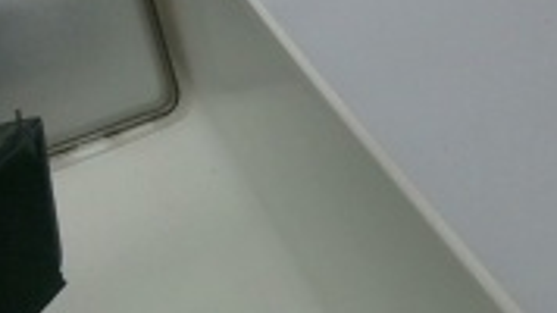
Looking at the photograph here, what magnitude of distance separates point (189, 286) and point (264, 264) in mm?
26

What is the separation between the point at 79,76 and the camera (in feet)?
0.882

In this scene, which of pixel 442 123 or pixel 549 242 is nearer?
pixel 549 242

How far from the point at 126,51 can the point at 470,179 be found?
0.146 m

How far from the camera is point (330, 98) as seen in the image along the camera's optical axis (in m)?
0.158

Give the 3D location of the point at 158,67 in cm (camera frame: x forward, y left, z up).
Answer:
(27.9, 4.8, 3.7)

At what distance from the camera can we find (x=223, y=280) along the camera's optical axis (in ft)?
0.780

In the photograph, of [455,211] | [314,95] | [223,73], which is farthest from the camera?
[455,211]

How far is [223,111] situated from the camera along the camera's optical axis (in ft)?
0.831

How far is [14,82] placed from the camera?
26.0 cm

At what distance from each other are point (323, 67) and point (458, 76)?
0.063 m

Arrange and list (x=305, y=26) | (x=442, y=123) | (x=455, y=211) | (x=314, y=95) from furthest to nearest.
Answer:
(x=305, y=26) → (x=442, y=123) → (x=455, y=211) → (x=314, y=95)

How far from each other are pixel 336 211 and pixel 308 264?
0.045 metres

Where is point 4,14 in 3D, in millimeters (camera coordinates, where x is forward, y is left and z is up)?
(250, 99, 52)

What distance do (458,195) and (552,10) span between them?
0.139 meters

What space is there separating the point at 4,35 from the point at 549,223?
214 millimetres

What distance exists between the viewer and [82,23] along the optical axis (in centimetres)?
26.2

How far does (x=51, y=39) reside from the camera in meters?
0.260

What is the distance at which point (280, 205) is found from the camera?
0.746 feet

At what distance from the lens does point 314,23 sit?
33.6 centimetres

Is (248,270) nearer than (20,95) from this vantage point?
Yes

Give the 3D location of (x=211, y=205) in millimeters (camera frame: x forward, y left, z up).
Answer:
(258, 24, -18)

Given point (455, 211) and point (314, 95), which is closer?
point (314, 95)
